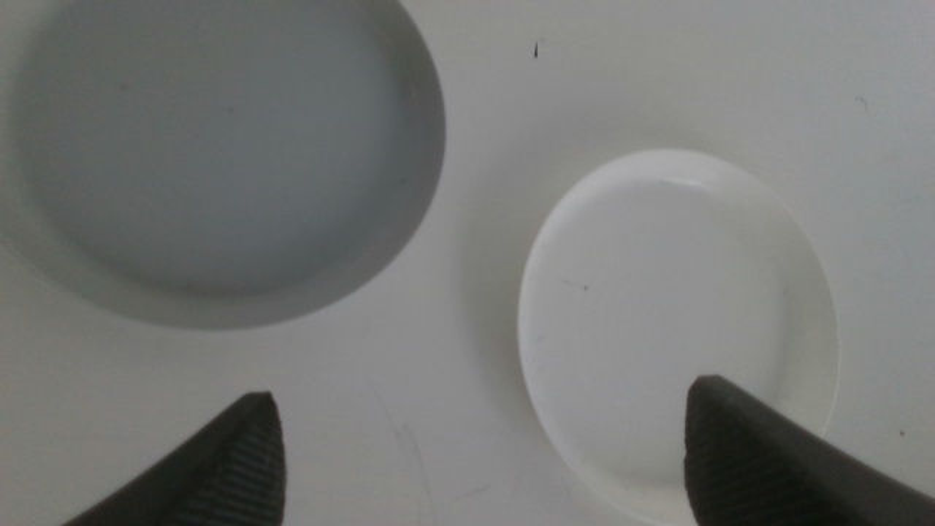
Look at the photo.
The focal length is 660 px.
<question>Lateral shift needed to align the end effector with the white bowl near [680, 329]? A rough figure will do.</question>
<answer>11 cm to the right.</answer>
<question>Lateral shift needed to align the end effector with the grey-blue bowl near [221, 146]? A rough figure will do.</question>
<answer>11 cm to the left.</answer>
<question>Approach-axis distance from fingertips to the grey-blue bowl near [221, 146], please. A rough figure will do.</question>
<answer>About 19 cm.</answer>
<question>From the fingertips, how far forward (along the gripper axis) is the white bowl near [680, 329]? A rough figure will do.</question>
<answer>About 21 cm.</answer>
